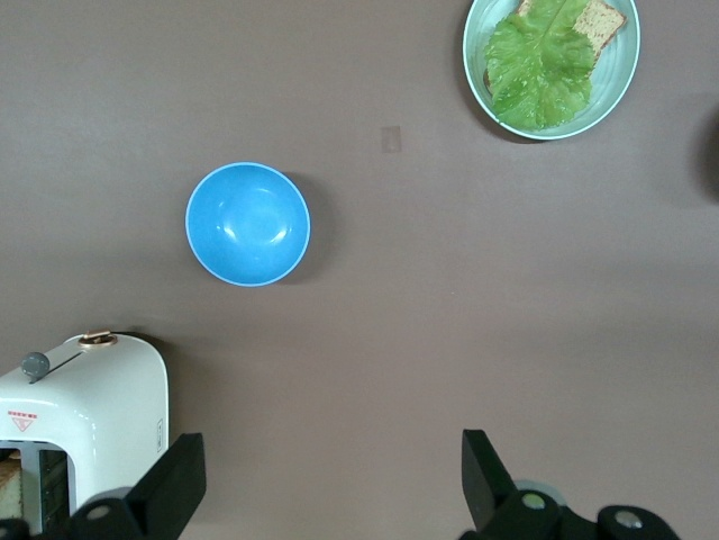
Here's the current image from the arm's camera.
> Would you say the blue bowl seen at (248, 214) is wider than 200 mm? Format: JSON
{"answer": false}
